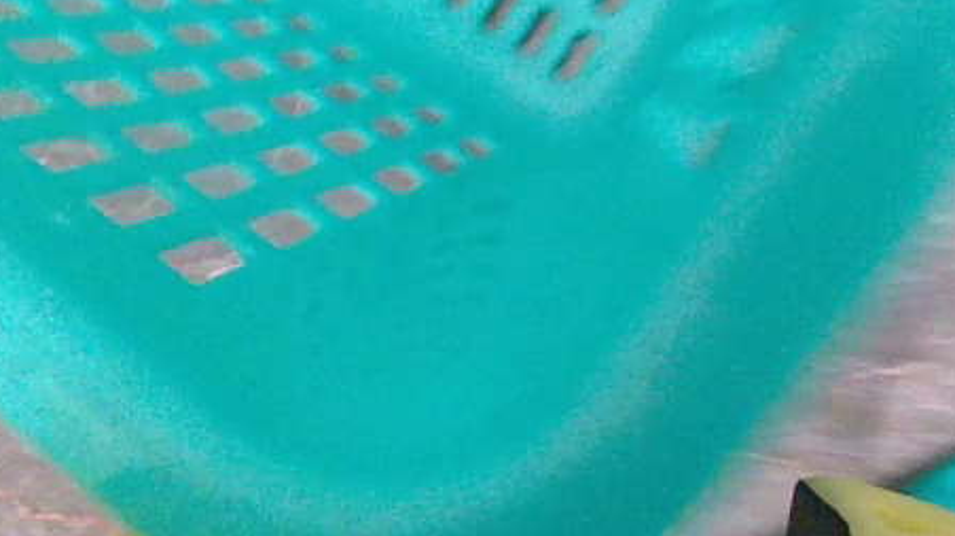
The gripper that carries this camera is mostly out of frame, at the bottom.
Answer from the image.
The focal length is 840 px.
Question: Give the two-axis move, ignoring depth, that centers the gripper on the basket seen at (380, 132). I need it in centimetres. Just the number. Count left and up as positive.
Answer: +2.5, +2.4

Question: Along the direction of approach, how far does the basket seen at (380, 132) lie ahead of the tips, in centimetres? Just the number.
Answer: 6.3

